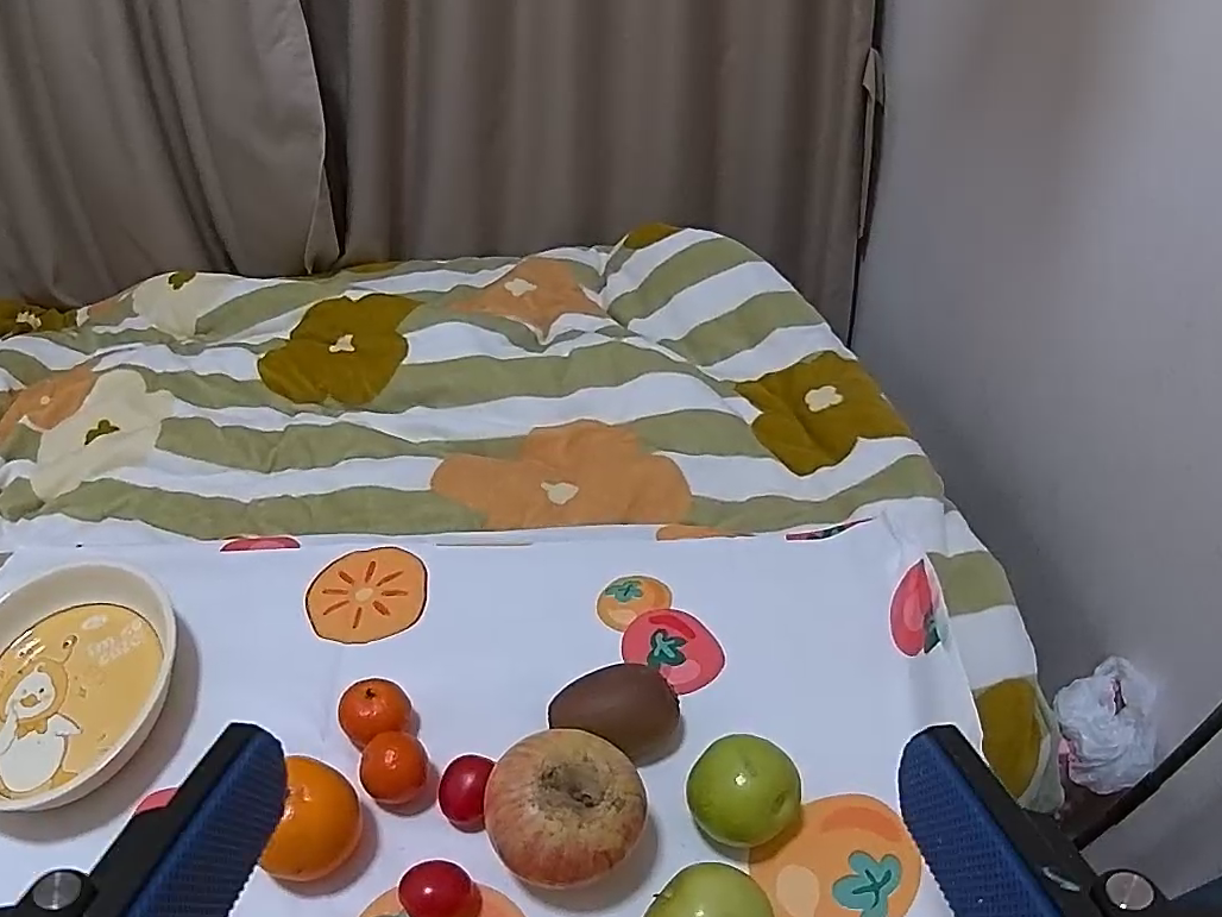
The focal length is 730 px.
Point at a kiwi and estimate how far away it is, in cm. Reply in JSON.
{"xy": [628, 707], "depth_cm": 35.4}
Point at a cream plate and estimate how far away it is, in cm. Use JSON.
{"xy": [52, 685], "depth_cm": 37.9}
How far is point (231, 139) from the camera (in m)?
1.074
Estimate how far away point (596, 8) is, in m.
1.087
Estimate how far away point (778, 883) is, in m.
0.310
